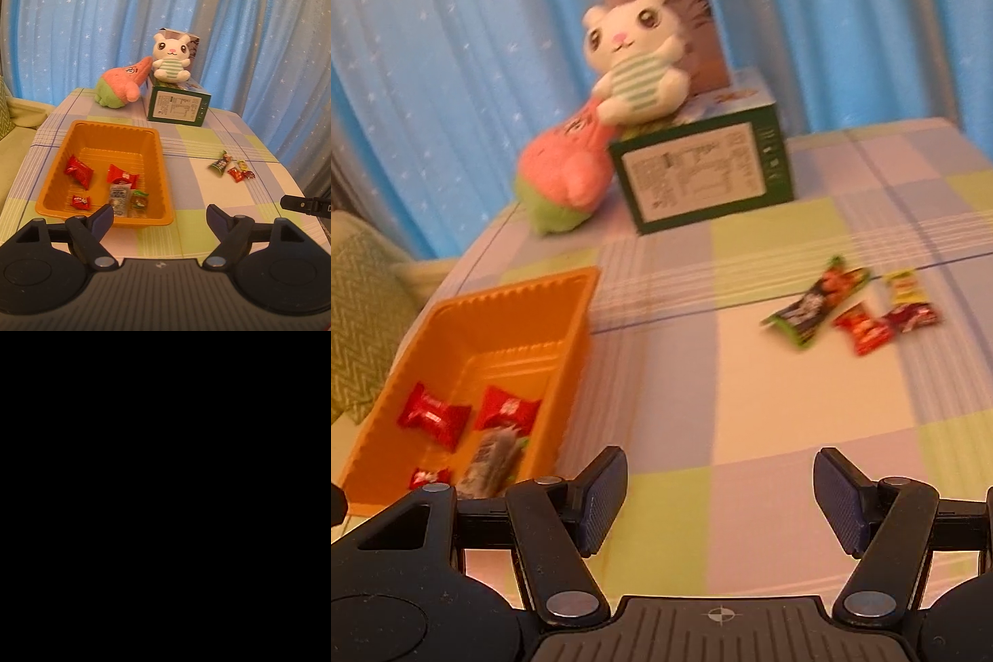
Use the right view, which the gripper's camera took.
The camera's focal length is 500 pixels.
range to the spot at (952, 120) - 26 in.
range to the spot at (991, 193) - 19 in.
closer to viewer the tray at (580, 302) vs the spot at (332, 406) - The tray at (580, 302).
